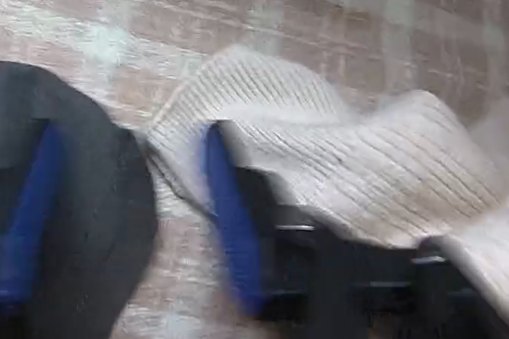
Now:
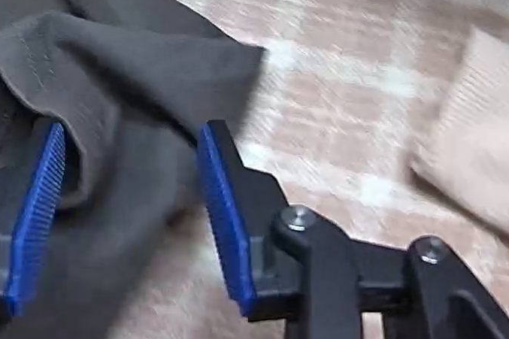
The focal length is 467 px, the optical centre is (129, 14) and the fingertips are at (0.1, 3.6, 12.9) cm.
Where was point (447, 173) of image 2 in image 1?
[172, 160]
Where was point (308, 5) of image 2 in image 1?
out of view
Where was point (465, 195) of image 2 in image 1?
[197, 189]
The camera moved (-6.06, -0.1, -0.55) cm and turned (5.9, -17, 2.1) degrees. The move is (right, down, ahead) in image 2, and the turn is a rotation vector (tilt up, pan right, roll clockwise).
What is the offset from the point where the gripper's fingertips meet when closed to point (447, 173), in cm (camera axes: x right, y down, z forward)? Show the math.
In image 1: (172, 160)
Lens distortion: too large to triangulate
Depth by eye ≈ 12.1 cm
Right of the camera ≈ 10.5 cm
Down from the camera ≈ 5.2 cm
Offset = (right, down, depth) − fingertips = (10.5, 5.2, 12.1) − (0.1, 3.6, 12.9) = (10.4, 1.6, -0.8) cm
Between the fingers? no
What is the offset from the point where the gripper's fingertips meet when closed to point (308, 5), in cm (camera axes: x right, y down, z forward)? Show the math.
In image 1: out of view, so can't triangulate
Depth by eye ≈ 16.8 cm
Right of the camera ≈ 6.8 cm
Down from the camera ≈ -0.3 cm
Offset = (right, down, depth) − fingertips = (6.8, -0.3, 16.8) − (0.1, 3.6, 12.9) = (6.7, -3.9, 3.9) cm
Between the fingers? no
